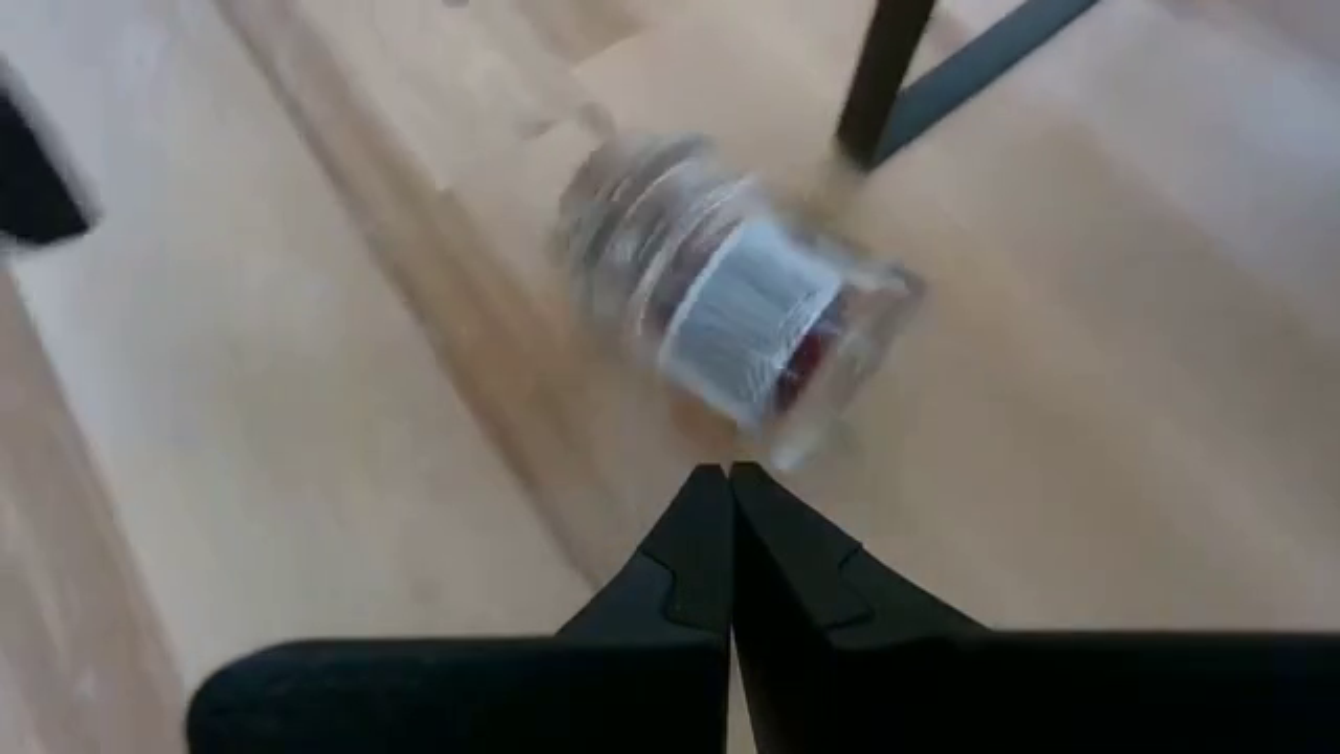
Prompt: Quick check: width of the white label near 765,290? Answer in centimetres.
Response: 1.9 cm

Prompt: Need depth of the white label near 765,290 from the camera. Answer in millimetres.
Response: 104 mm

